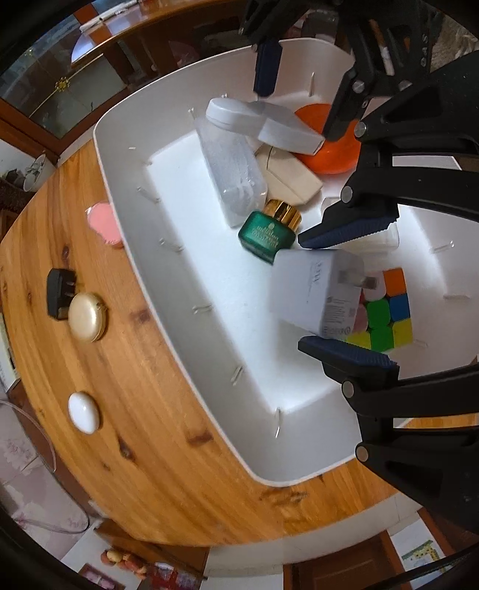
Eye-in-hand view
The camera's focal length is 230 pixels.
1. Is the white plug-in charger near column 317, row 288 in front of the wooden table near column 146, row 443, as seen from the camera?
Yes.
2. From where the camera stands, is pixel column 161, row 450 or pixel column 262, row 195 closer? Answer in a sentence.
Comparing pixel column 161, row 450 with pixel column 262, row 195, the nearer to the camera is pixel column 262, row 195.
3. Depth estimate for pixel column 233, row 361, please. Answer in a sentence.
The image puts pixel column 233, row 361 at a depth of 17.6 cm.
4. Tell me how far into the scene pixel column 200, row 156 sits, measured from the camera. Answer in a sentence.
The image puts pixel column 200, row 156 at a depth of 19.5 cm.
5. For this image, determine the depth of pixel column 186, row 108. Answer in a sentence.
In camera coordinates, pixel column 186, row 108 has a depth of 16.0 cm.
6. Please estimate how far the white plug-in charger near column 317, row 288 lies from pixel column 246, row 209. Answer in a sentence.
The direct distance between the white plug-in charger near column 317, row 288 and pixel column 246, row 209 works out to 8.0 cm.
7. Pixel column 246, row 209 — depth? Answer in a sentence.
Measured from the camera, pixel column 246, row 209 is 15.0 cm away.
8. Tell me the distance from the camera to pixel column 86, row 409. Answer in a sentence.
From the viewpoint of this photo, pixel column 86, row 409 is 18.2 cm away.
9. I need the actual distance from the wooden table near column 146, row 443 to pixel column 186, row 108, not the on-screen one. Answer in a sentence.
The wooden table near column 146, row 443 and pixel column 186, row 108 sit about 35.2 cm from each other.
